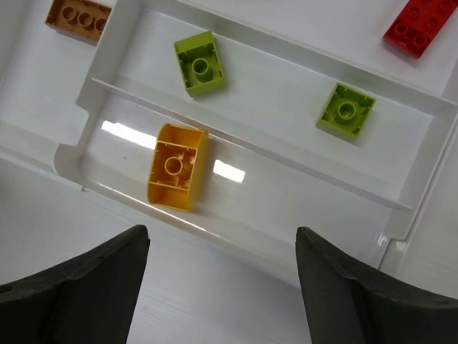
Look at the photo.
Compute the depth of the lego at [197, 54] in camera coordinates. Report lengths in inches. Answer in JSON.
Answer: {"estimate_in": 10.1}
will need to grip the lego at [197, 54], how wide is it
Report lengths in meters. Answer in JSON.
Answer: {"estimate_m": 0.032}
